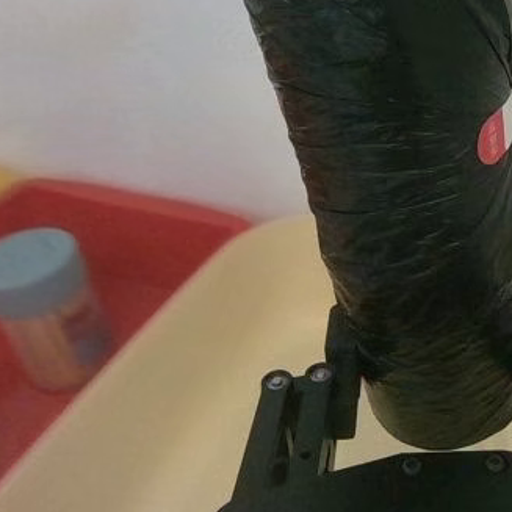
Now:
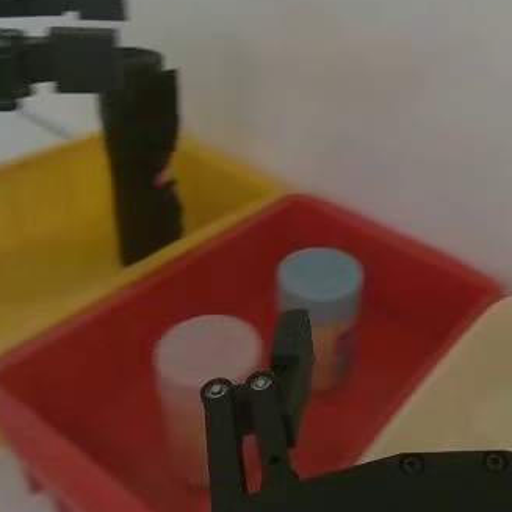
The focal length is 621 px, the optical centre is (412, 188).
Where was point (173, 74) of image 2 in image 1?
out of view
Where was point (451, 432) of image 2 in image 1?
[220, 389]
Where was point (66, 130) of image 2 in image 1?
out of view
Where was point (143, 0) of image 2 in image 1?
out of view
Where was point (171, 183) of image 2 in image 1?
out of view
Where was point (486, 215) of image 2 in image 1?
[217, 150]
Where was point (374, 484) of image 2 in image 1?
on the gripper
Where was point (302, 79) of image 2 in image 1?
out of view
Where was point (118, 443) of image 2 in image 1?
out of view
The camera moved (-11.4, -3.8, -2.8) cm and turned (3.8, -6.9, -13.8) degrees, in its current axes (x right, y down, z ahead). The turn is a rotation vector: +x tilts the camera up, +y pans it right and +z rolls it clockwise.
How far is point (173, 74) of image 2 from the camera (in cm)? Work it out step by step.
Match in image 1: out of view, so can't triangulate
Depth by eye ~ 39.7 cm
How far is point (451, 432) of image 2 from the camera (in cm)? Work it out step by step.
Match in image 1: (220, 389)
Lens distortion: small
Corrected for the turn = (220, 389) rotated by (-3.8, 6.9, 13.8) degrees = (249, 385)
Parallax in x = 249 - 451 = -202 px
Pixels from centre = 249 - 412 = -163 px
Depth = (focal length * move right - pixels from centre * move ahead) / parallax = (621 * (-11.4) - (-163) * (-2.8)) / (-202) = (-7079.4 - 456.4) / (-202) = -7535.8 / (-202) = 37.3 cm
